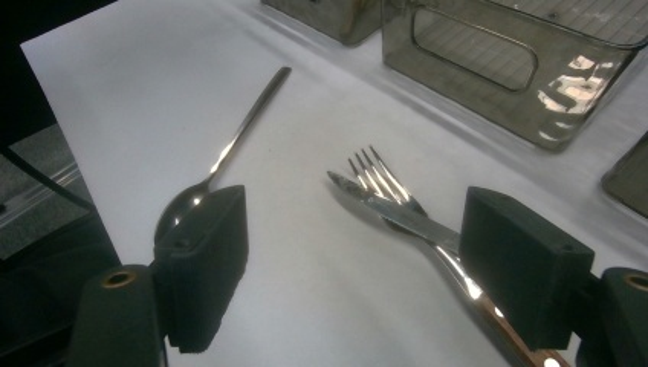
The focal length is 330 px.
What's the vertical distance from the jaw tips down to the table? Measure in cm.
Roughly 8.5 centimeters
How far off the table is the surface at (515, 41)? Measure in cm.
Roughly 6.3 centimeters
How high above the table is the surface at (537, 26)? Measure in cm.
Roughly 7.4 centimeters
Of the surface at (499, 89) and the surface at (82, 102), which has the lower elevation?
The surface at (82, 102)
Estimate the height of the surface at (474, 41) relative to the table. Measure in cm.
Roughly 5.2 centimeters
